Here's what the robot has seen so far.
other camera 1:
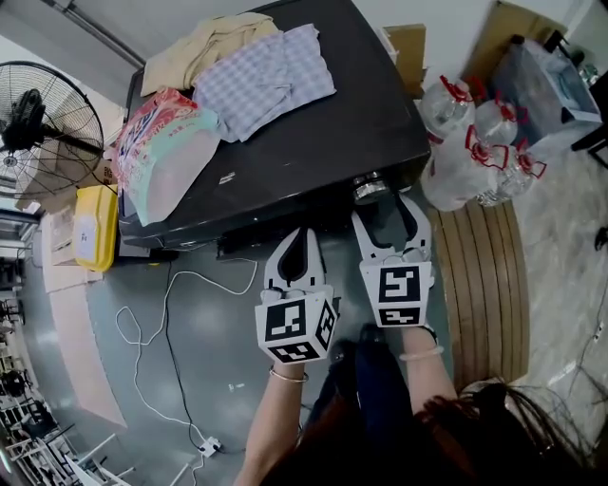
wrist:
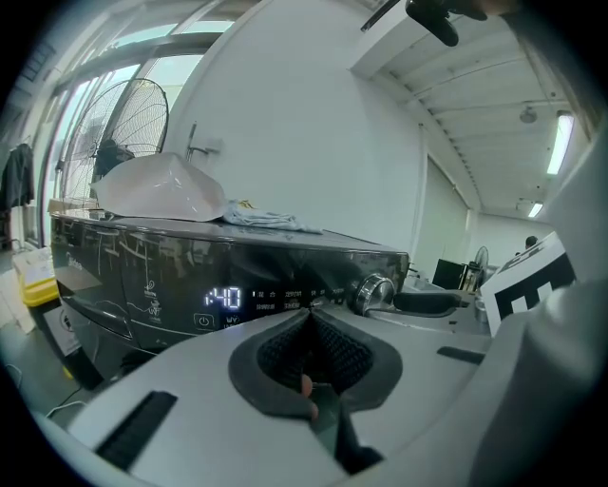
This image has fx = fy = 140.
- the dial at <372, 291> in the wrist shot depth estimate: 15.7 centimeters.
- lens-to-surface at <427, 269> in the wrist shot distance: 206.4 centimeters.
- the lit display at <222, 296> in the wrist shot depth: 10.7 centimeters.
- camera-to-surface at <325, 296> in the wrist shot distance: 14.7 centimeters.
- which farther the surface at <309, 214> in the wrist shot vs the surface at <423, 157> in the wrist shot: The surface at <423, 157> in the wrist shot.
